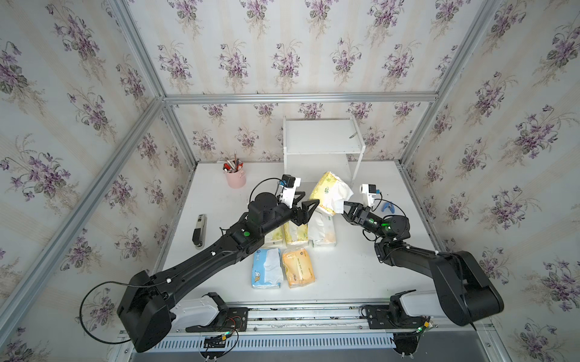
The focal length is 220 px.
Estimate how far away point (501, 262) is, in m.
0.717
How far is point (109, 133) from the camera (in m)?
0.704
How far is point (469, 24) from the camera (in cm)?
78.4
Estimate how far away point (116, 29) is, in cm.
72.1
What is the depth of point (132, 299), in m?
0.408
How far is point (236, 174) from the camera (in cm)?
104.3
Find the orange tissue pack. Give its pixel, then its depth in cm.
(297, 262), 84.1 cm
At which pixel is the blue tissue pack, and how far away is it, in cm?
(267, 270), 79.6 cm
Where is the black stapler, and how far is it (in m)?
(199, 237), 0.882 m
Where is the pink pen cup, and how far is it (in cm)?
(238, 179), 105.7 cm
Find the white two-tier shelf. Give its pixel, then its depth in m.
(314, 147), 0.807 m
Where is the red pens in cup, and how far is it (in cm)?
(231, 166), 107.0 cm
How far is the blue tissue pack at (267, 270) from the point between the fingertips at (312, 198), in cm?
32.2
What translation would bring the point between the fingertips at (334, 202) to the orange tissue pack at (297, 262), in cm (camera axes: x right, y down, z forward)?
-12.0, 24.1, 11.1
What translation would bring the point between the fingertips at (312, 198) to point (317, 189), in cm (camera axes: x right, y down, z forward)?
1.5, -2.8, -0.4
